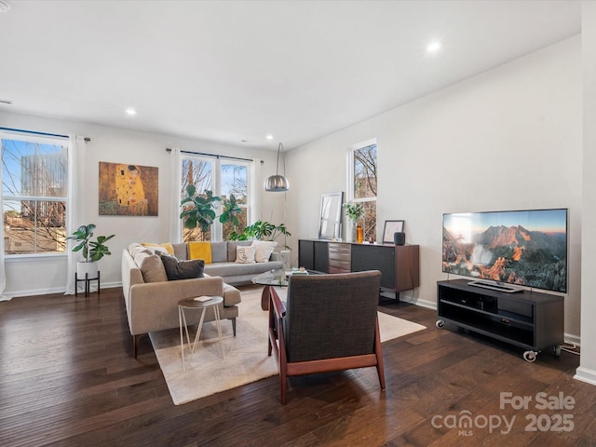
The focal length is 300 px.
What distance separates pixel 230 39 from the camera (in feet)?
9.53

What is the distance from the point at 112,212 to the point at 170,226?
104cm

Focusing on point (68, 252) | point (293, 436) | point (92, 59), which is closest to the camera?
point (293, 436)

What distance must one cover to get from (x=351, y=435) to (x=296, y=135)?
5.41 m

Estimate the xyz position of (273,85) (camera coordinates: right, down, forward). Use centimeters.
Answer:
(-32, -181, 387)

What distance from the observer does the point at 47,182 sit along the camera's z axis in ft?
17.1

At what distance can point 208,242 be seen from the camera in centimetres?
571

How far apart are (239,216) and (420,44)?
507 cm

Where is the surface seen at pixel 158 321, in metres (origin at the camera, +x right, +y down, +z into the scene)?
(-1.27, 0.90, 2.71)

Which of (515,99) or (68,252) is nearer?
(515,99)

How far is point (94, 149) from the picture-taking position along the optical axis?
541cm

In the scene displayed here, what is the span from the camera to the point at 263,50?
10.1ft

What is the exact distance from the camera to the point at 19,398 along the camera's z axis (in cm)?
201

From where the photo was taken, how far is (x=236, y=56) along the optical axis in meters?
3.19

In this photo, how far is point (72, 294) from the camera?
4969 millimetres

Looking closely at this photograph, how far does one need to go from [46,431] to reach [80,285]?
14.1 ft

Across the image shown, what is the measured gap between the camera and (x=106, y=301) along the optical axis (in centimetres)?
455

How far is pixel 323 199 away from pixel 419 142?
91.7 inches

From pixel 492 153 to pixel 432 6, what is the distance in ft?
5.92

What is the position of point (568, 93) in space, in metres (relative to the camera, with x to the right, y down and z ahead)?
(2.63, -1.26, 2.88)

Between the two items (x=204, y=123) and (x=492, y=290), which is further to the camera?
(x=204, y=123)

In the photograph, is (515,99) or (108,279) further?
(108,279)

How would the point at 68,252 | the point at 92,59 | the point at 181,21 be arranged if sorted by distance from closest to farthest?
the point at 181,21 < the point at 92,59 < the point at 68,252
